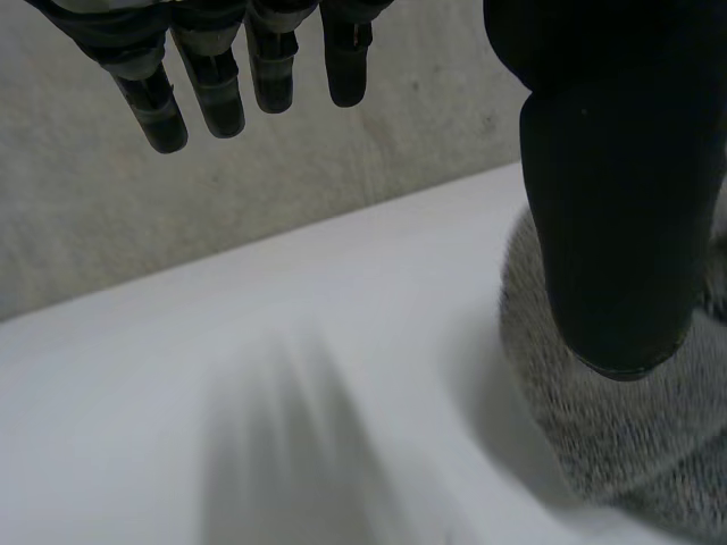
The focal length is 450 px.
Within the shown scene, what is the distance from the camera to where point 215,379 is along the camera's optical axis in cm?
34.9

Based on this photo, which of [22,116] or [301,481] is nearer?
[301,481]

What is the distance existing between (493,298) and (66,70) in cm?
53.6

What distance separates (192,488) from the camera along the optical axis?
254 millimetres

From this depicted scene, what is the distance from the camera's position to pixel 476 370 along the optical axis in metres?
0.298

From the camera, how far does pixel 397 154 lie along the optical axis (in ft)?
2.191

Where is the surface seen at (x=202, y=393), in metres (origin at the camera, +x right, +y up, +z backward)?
(-0.122, -0.089, -0.336)

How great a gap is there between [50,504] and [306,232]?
43.3 cm

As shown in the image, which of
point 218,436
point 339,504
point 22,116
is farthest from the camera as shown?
point 22,116

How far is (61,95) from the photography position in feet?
1.692

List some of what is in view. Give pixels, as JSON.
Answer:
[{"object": "towel", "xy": [613, 443]}]

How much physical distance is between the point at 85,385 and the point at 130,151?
312 mm

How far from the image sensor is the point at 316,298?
1.451 feet

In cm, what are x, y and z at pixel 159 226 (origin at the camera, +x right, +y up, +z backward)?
(-27.6, 6.7, -59.9)

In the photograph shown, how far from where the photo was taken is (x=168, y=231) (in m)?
0.605

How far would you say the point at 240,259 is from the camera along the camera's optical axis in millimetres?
590

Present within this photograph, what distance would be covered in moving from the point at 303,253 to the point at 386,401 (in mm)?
309

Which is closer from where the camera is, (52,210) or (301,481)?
(301,481)
